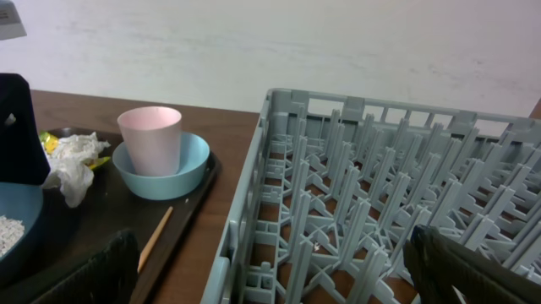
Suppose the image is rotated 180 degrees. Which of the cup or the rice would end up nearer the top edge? the rice
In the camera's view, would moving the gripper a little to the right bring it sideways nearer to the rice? no
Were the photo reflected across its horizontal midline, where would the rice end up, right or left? left
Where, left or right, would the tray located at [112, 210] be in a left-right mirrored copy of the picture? right
